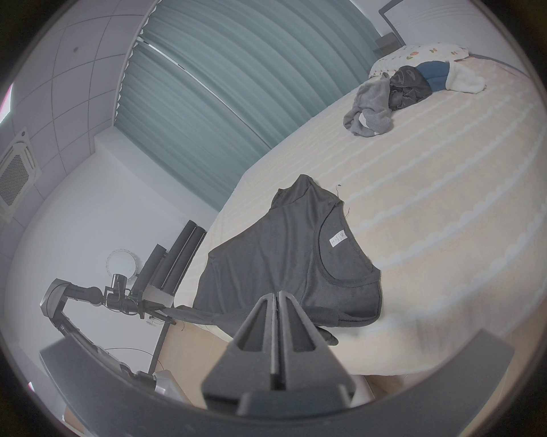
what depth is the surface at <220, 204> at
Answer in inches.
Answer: about 105.4 inches
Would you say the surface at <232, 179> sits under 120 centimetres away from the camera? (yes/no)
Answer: no
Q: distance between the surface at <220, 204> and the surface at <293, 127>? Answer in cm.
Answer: about 185.8 centimetres
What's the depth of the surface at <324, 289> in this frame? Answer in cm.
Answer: about 20.7 centimetres
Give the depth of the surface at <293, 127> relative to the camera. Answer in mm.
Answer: about 1463 millimetres
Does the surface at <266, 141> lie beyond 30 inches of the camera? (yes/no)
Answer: yes
